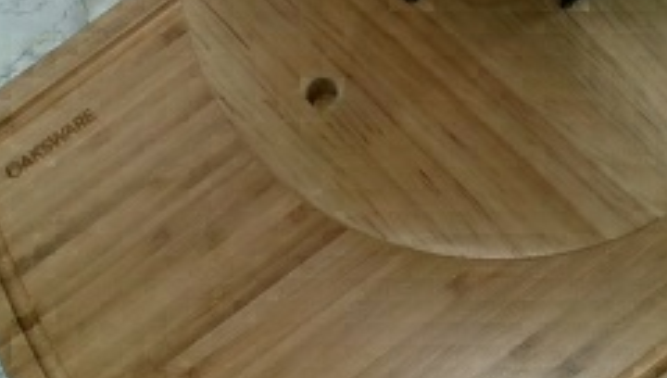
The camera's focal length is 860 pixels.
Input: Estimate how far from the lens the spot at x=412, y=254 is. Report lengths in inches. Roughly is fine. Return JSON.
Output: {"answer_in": 15}
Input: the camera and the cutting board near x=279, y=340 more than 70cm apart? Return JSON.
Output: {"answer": false}
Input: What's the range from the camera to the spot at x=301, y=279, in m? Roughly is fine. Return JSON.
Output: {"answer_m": 0.38}
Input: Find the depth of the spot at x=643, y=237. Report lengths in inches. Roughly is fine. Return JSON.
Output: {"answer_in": 14}
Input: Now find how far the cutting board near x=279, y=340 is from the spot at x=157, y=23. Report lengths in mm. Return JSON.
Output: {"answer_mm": 164}
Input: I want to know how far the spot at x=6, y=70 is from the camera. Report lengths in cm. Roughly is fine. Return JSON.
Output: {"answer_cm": 44}
